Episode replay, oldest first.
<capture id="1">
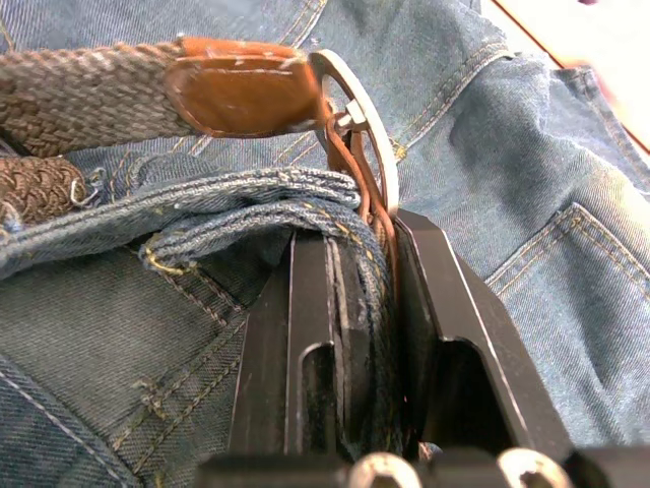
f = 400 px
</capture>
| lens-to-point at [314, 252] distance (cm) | 7 |
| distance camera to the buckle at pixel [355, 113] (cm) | 9 |
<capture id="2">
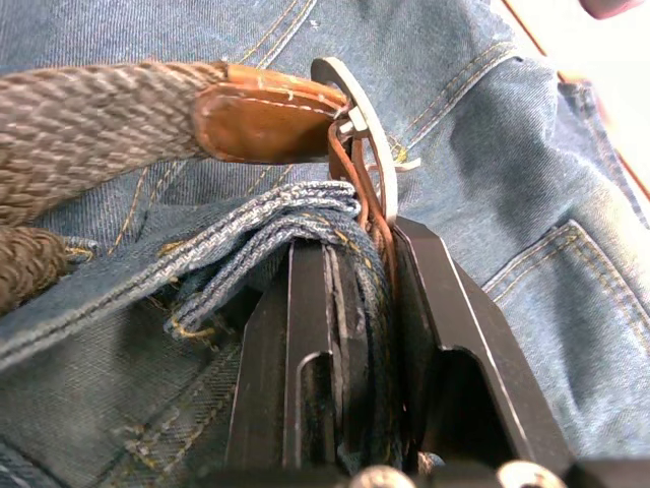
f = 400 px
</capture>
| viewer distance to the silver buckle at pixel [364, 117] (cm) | 9 |
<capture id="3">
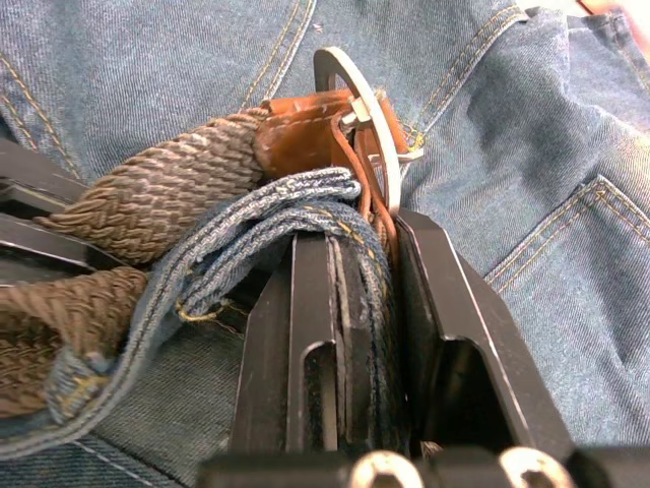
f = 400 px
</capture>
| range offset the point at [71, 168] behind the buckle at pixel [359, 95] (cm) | 4 |
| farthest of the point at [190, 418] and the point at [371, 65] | point at [371, 65] |
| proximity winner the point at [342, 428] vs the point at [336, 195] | point at [342, 428] |
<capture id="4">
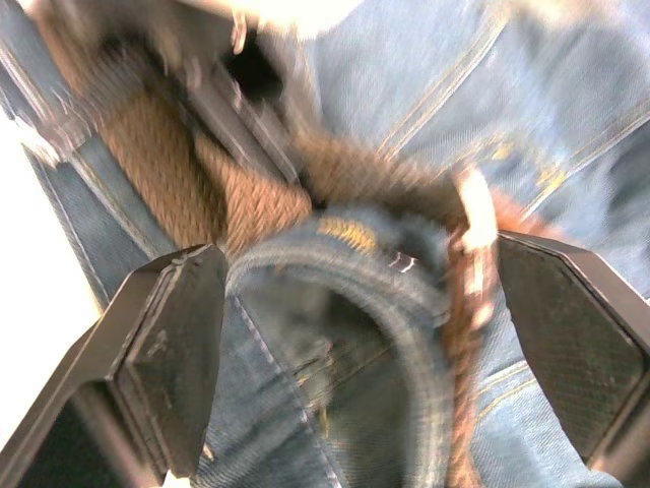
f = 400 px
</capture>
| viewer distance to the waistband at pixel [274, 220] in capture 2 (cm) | 7 |
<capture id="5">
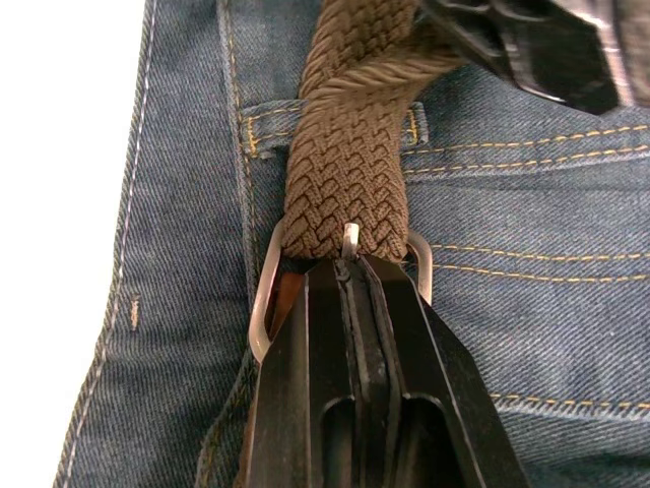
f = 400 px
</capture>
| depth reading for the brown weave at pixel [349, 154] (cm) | 10 |
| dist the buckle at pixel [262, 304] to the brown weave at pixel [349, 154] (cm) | 4 |
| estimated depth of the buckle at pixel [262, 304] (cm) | 9 |
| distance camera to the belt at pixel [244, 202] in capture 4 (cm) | 13 |
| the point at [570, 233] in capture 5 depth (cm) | 11 |
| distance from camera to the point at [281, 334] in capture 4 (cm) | 13 |
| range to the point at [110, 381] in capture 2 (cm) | 10 |
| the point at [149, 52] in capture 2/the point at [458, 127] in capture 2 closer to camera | point at [149, 52] in capture 2 |
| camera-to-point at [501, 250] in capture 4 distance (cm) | 9 |
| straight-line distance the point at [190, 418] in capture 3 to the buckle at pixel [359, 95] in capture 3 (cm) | 9 |
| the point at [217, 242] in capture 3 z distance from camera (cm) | 7 |
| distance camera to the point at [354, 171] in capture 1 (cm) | 8 |
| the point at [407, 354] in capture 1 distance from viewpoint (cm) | 7 |
